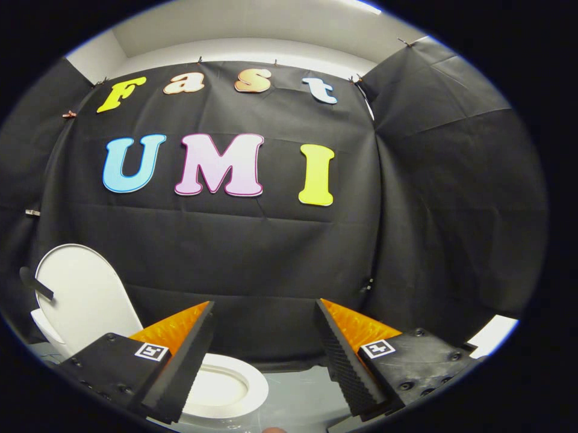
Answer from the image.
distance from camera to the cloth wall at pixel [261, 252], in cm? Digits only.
74.2
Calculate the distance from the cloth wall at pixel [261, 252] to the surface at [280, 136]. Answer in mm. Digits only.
574
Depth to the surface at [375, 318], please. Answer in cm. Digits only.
76.1
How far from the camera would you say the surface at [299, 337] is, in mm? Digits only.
754
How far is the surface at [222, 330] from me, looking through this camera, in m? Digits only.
0.677
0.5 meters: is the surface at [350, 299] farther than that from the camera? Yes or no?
Yes.
